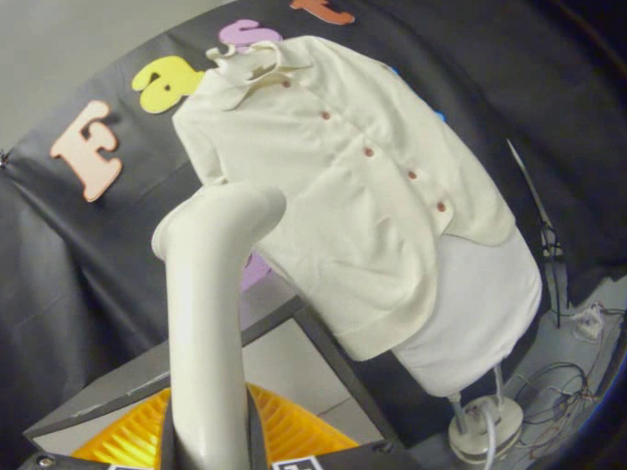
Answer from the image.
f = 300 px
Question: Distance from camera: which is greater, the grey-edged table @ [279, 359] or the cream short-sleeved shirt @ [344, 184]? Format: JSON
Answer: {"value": "cream short-sleeved shirt"}

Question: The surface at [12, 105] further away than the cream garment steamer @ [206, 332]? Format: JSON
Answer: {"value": true}

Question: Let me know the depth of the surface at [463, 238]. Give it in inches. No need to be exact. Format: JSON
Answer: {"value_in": 18}

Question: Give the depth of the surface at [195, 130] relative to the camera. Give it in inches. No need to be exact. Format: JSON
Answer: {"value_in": 18}

